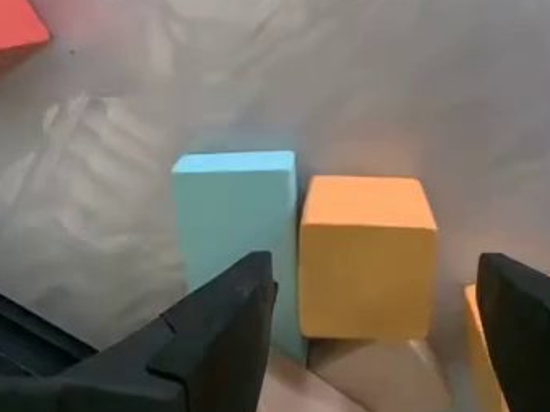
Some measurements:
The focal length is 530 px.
Please report the distance between the lens and the surface at (516,281). No need to be exact. Say it as you would aloud. eighty-five millimetres
Is it the surface at (137,190) or the surface at (262,365) that's closer to the camera? the surface at (262,365)
What is the depth value of the surface at (438,94)? No need to be exact. Say it as you would aloud. one hundred twenty-eight millimetres
I'd like the distance from the camera to the surface at (198,51). No need to be exact. Say it as you would aloud. one hundred thirty millimetres
Work out how far the surface at (305,83) is from the camera's viewpoint. No need to be exact. Say it as you would aloud. one hundred thirty millimetres
